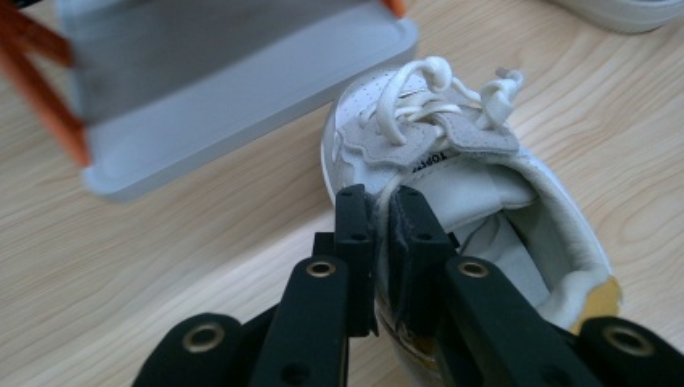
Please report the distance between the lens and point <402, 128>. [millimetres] 140mm.
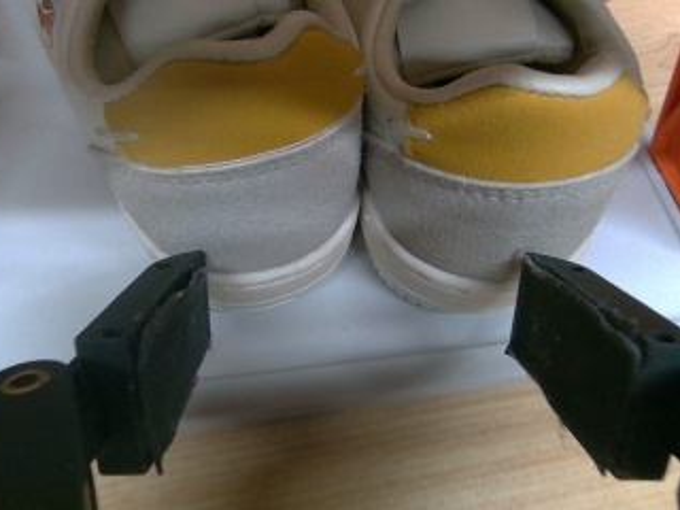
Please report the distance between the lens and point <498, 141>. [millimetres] 81mm.
